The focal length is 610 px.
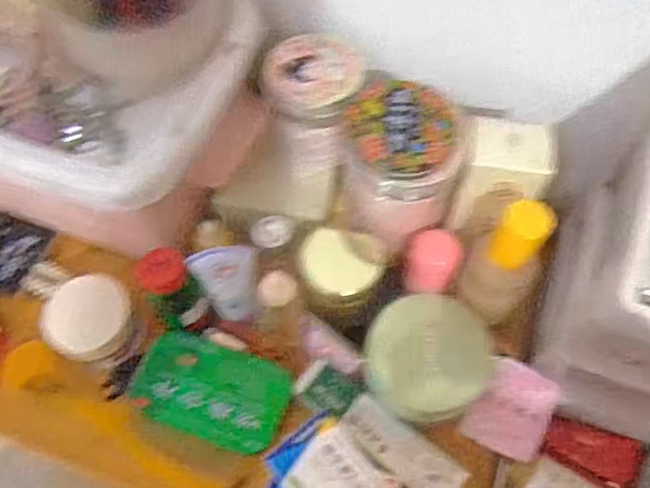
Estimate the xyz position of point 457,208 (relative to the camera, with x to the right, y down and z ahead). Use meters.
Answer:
(0.093, -0.025, 0.431)

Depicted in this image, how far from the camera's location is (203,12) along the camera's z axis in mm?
414

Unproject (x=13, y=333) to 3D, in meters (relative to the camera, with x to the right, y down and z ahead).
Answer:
(-0.251, 0.072, 0.492)

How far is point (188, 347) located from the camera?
460mm

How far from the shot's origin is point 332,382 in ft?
1.507

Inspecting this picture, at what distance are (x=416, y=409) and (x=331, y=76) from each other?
24.5 cm

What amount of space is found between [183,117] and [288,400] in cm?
21.3

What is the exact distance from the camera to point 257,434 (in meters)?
0.437

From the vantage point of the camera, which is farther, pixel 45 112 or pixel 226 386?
pixel 226 386

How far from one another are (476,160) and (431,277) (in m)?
0.094

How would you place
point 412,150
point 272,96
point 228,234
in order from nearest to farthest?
point 412,150, point 272,96, point 228,234

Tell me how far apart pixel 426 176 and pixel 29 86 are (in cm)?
26.8

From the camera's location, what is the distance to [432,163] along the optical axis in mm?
377

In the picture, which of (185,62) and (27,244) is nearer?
(185,62)

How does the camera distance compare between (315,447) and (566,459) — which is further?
(566,459)

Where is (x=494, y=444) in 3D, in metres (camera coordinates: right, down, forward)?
(0.126, 0.149, 0.456)

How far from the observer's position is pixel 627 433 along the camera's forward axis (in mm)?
504

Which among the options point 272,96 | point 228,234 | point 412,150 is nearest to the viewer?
point 412,150

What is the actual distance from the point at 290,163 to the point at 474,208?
14.2 cm

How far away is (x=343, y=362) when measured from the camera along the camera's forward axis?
457 millimetres

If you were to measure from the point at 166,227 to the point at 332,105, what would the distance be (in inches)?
5.99

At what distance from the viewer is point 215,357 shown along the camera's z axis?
0.457 metres

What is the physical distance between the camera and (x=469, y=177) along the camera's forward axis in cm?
40.7
